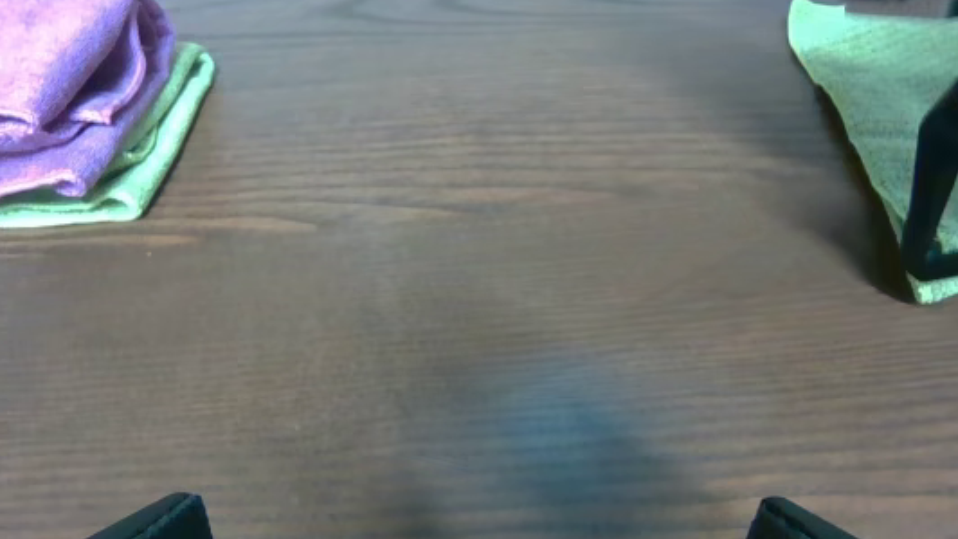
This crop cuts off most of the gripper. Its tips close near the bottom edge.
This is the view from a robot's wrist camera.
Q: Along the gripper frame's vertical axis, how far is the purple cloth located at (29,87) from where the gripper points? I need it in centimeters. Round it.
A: 5 cm up.
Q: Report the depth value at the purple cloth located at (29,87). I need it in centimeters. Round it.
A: 26 cm.
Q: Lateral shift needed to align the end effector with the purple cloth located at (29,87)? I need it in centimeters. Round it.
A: 20 cm left.
